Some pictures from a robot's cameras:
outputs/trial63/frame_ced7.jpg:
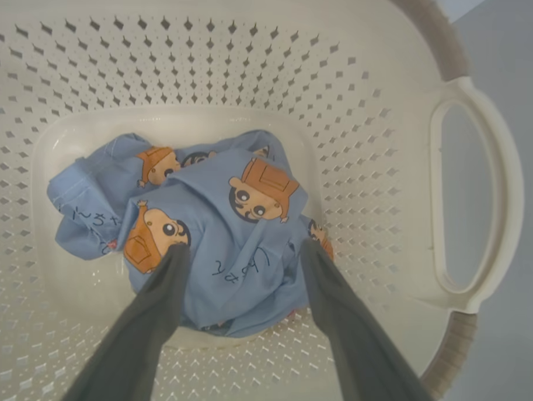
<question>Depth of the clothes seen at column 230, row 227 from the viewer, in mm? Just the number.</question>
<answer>184</answer>
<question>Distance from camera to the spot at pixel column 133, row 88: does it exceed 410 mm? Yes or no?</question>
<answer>no</answer>
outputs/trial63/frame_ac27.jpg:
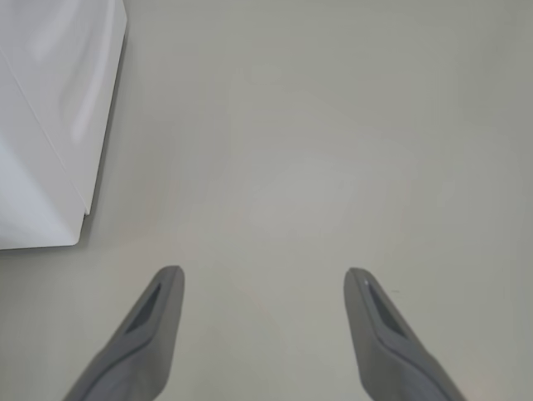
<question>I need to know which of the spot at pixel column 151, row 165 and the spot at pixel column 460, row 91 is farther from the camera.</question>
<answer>spot at pixel column 460, row 91</answer>
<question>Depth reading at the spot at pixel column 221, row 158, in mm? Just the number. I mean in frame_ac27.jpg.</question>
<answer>457</answer>
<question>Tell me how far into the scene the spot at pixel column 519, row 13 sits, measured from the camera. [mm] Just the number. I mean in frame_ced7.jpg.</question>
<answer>306</answer>
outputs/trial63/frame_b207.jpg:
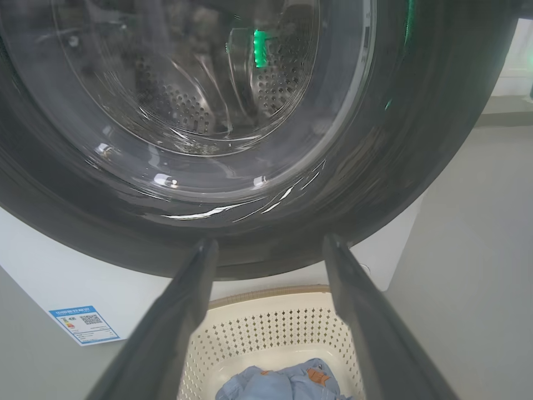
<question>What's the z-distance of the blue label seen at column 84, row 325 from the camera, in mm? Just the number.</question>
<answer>427</answer>
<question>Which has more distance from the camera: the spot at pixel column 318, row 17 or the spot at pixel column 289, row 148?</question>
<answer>spot at pixel column 289, row 148</answer>
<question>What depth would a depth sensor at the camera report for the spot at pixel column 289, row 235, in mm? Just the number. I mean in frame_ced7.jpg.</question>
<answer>194</answer>
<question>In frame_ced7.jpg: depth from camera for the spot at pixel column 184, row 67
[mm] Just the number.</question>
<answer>190</answer>
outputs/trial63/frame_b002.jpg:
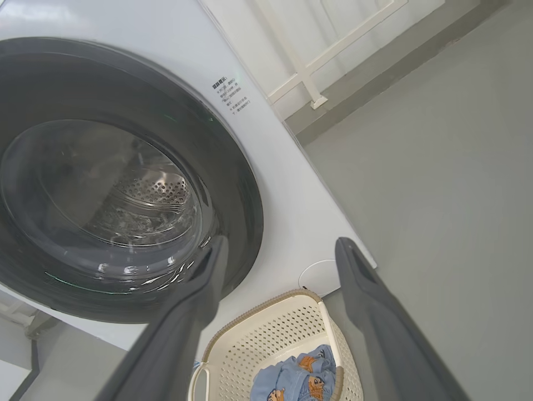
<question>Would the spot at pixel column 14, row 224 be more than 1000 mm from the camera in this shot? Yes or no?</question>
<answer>no</answer>
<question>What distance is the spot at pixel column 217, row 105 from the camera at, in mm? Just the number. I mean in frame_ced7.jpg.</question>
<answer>234</answer>
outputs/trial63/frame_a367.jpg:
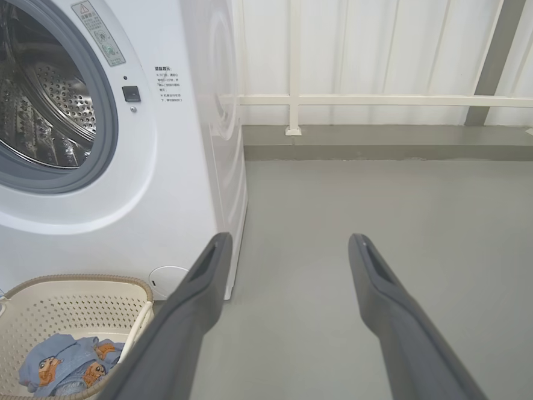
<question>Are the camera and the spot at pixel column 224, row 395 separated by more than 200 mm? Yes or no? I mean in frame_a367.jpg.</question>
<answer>yes</answer>
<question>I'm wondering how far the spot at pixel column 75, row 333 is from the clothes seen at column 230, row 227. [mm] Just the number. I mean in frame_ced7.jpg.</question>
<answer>132</answer>
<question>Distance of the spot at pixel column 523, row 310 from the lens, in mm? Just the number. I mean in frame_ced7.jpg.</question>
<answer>297</answer>
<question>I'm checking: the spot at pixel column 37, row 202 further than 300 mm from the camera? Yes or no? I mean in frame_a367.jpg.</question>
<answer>yes</answer>
